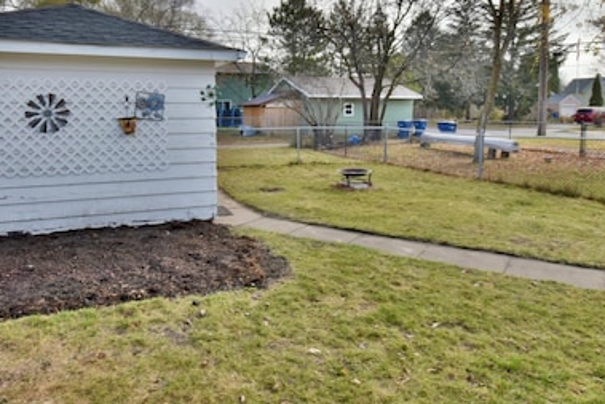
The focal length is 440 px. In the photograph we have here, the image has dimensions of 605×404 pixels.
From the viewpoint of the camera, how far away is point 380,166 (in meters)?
12.6

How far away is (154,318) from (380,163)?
10.7 m

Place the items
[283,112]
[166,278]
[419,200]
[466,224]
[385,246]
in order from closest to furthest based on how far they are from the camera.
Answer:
[166,278]
[385,246]
[466,224]
[419,200]
[283,112]

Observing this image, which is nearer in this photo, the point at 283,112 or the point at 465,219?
the point at 465,219

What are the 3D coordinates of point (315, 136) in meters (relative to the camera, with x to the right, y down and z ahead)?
(0.53, -3.06, 19.87)

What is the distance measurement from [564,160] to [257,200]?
9951 millimetres

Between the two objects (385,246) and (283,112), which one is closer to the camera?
(385,246)

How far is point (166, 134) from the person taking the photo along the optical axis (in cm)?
578

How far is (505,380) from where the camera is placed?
283 cm

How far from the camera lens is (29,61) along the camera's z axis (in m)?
4.91

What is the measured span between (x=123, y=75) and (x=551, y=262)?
5483mm

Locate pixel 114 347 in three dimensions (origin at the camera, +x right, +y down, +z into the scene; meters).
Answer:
(-1.26, 0.95, 2.97)

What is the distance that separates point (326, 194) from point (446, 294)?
15.0 ft

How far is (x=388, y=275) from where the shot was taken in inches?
176

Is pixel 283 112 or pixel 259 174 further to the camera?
pixel 283 112

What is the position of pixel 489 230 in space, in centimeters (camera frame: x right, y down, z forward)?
(246, 34, 615)

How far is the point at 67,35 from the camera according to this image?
494 cm

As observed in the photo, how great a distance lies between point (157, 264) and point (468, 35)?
2562cm

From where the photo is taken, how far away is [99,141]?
5.46 metres

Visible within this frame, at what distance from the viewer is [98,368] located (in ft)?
8.97

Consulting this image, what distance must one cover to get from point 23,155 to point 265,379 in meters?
4.29

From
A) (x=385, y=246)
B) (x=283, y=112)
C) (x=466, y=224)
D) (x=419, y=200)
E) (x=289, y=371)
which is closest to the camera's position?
(x=289, y=371)

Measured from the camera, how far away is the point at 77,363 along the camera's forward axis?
9.10 ft
